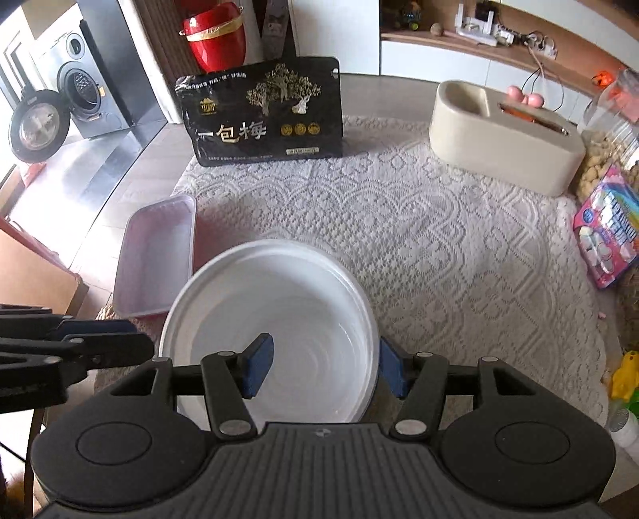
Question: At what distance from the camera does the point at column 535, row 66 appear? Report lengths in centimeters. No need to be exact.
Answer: Approximately 99 cm.

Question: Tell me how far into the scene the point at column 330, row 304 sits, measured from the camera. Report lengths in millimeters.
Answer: Approximately 167 mm.

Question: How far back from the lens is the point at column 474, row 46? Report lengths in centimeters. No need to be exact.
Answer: Approximately 107 cm.

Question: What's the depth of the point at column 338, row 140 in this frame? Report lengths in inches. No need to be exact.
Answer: Approximately 16 in.

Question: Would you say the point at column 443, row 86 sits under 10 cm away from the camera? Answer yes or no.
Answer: No.

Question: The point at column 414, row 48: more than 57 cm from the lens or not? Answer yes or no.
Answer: Yes.

